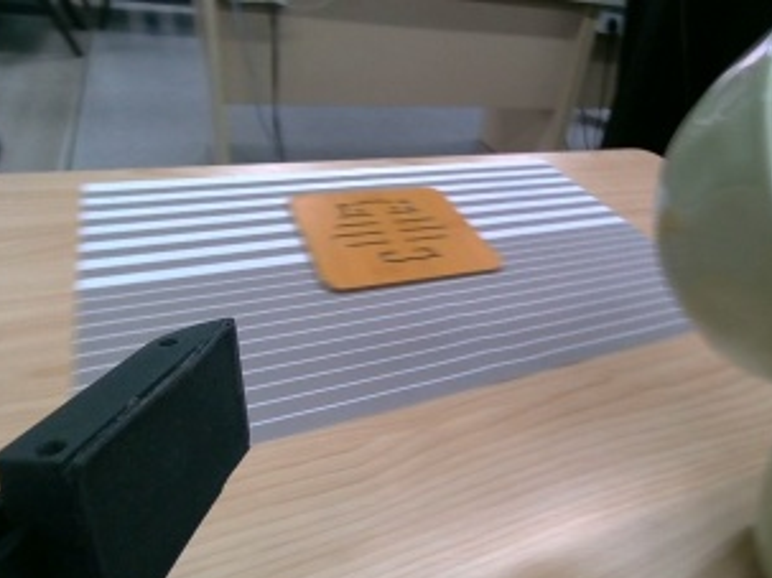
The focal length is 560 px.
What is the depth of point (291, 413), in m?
0.288
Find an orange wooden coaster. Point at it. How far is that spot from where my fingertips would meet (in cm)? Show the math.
Where the fingertips would meet: pixel (513, 342), depth ~ 11.4 cm
Orange wooden coaster: pixel (388, 235), depth ~ 43.9 cm
Ahead = object depth - fingertip depth = 43.9 - 11.4 = 32.5 cm
Right of the fingertips ~ -7.1 cm
Down from the fingertips ~ -6.3 cm
Distance = sqrt(ahead**2 + right**2 + down**2) = sqrt(32.5**2 + (-7.1)**2 + (-6.3)**2) = 33.9 cm
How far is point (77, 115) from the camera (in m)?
2.018
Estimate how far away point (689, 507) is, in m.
0.280
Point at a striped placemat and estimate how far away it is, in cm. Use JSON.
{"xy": [194, 255], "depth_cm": 38.4}
